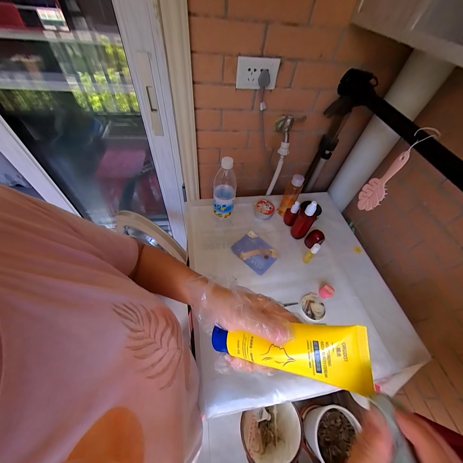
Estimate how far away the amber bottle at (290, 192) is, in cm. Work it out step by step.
Opposite edges: (300, 174), (281, 216)
Physical size ≈ 15.4 cm
Apparent size = √((300 − 281)² + (216 − 174)²) = 46 px
Focal length ≈ 200 px
Depth = focal length × physical size / apparent size = 200 × 15.4 / 46 = 67.0 cm
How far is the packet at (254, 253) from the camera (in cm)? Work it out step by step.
Opposite edges: (239, 239), (270, 267)
Physical size ≈ 12.9 cm
Apparent size = √((270 − 239)² + (267 − 239)²) = 42 px
Depth = focal length × physical size / apparent size = 200 × 12.9 / 42 = 61.4 cm
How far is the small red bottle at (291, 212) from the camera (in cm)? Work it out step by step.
Opposite edges: (298, 201), (285, 224)
Physical size ≈ 8.9 cm
Apparent size = √((298 − 285)² + (224 − 201)²) = 26 px
Depth = focal length × physical size / apparent size = 200 × 8.9 / 26 = 68.5 cm
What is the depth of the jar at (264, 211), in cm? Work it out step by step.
Opposite edges: (254, 209), (275, 209)
Physical size ≈ 7.4 cm
Apparent size = 275 − 254 = 21 px
Depth = focal length × physical size / apparent size = 200 × 7.4 / 21 = 70.5 cm
